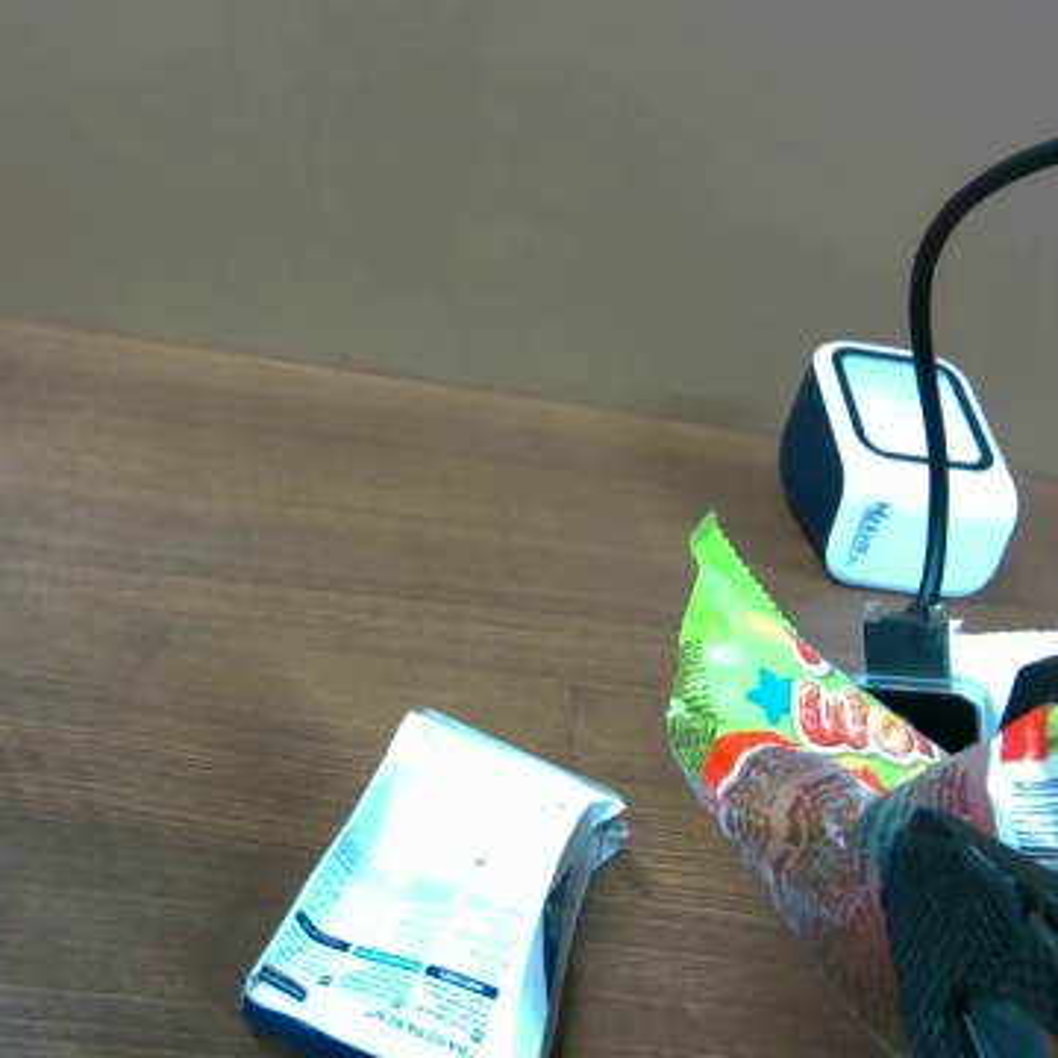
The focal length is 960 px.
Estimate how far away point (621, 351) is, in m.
0.605
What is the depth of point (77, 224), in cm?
58.9
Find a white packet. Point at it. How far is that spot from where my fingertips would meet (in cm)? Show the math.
Where the fingertips would meet: at (392, 869), depth ≈ 9.5 cm
White packet: at (409, 968), depth ≈ 24.8 cm
Forward = object depth - fingertip depth = 24.8 - 9.5 = 15.3 cm
Right of the fingertips ≈ 0.3 cm
Down from the fingertips ≈ 8.0 cm
Total distance = √(forward² + right² + down²) = √(15.3² + 0.3² + 8.0²) = 17.3 cm
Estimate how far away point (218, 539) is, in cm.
44.4
